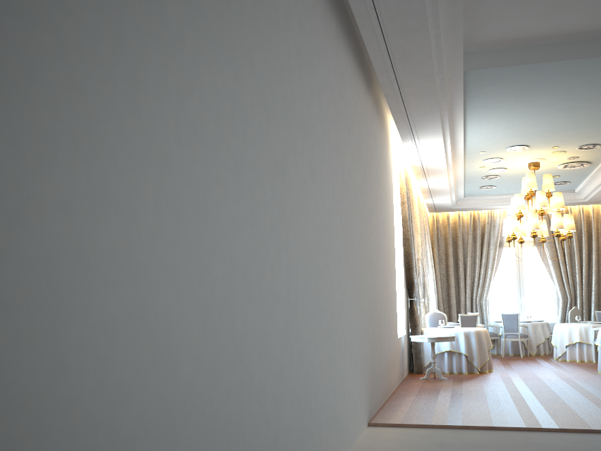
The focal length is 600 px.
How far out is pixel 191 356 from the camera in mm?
2519

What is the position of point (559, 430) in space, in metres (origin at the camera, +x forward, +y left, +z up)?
(6.23, -2.73, -2.16)

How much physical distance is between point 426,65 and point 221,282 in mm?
4949

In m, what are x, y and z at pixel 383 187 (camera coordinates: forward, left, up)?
(9.11, -1.26, 0.57)

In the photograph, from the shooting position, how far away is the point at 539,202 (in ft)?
39.4

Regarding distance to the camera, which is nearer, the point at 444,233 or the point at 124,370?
the point at 124,370

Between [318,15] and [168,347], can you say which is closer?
[168,347]

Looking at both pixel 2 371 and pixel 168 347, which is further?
pixel 168 347

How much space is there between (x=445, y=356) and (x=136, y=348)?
10186 millimetres

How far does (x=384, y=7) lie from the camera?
561 centimetres

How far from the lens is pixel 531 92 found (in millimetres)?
8560

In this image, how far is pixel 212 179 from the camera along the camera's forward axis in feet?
9.26

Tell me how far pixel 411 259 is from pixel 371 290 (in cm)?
454

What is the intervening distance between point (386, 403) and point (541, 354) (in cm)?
877

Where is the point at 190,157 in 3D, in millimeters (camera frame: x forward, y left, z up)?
(2607, 472, 293)

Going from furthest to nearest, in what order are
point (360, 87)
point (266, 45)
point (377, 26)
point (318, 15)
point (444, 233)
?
1. point (444, 233)
2. point (360, 87)
3. point (377, 26)
4. point (318, 15)
5. point (266, 45)

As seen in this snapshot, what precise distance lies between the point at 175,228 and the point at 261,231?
1077mm

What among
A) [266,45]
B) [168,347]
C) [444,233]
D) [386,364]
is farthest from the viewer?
[444,233]

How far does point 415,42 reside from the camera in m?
6.34

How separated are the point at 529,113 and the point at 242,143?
7548 millimetres

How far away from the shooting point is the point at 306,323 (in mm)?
4356

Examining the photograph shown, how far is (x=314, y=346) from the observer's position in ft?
14.9

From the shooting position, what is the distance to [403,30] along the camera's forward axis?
6076 millimetres
